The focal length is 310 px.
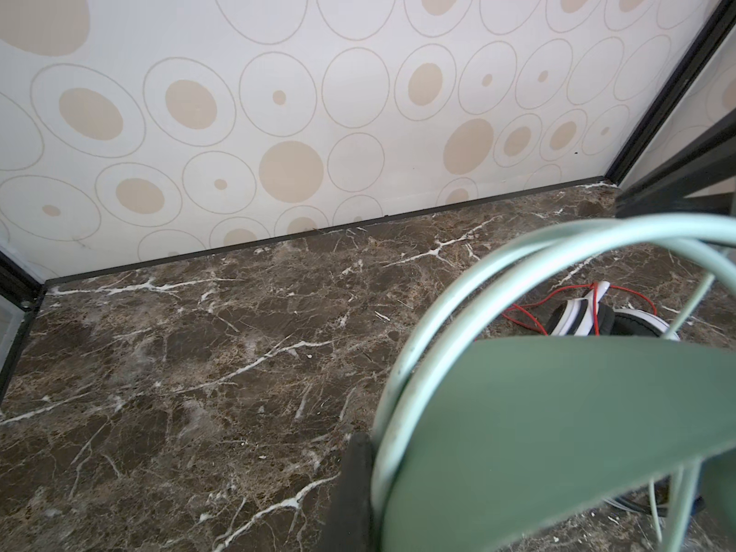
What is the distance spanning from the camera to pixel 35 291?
50.5 centimetres

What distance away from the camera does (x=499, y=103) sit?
53.9cm

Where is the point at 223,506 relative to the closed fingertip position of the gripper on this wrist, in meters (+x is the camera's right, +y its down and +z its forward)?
(-0.152, 0.172, 0.232)

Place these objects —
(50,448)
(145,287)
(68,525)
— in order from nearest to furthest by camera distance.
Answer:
(68,525)
(50,448)
(145,287)

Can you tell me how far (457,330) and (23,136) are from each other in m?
0.559

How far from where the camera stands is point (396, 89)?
47.3cm

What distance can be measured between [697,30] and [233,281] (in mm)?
910

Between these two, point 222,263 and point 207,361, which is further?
point 222,263

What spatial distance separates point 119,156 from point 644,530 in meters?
0.753

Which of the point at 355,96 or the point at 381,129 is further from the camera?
the point at 381,129

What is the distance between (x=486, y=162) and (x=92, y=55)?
61.0 cm

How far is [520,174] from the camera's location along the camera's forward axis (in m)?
0.675

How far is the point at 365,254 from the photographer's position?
1.781 feet

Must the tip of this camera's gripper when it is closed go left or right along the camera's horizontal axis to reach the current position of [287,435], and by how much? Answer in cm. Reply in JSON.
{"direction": "left", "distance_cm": 9.7}

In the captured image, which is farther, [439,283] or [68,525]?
[439,283]

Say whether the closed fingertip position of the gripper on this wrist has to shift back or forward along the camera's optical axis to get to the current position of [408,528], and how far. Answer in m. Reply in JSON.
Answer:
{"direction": "back", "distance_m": 0.035}

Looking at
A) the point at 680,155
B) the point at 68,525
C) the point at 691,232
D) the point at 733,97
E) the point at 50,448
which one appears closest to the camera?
the point at 691,232

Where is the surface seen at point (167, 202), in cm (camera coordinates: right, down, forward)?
(-31.0, -10.6, 49.2)

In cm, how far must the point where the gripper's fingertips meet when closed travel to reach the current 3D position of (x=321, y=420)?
31.1

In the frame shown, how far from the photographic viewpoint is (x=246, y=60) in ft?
1.296

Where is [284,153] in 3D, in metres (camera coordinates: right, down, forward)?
(-0.132, -0.181, 0.494)

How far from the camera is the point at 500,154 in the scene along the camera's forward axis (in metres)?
0.620

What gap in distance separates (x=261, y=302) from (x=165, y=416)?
174 millimetres

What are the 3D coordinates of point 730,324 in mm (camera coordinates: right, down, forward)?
(577, 72, 470)

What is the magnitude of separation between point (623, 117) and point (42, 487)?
3.510ft

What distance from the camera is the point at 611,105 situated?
60.6 centimetres

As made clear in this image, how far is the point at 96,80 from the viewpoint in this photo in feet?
1.208
